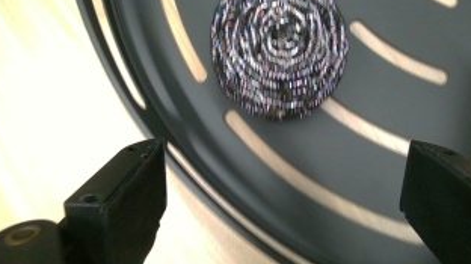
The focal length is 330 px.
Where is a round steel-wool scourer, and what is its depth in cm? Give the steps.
Position in the image: (277, 32)
Edge pixels: (214, 58), (346, 36)
Apparent span = sqrt((346 - 214)**2 + (58 - 36)**2) = 134 px
Actual span ~ 5.7 cm
Distance = focal length * actual span / apparent span = 330 * 5.7 / 134 = 14.0 cm
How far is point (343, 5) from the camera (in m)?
0.172
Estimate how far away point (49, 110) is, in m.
0.178
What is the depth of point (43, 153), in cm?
17.7
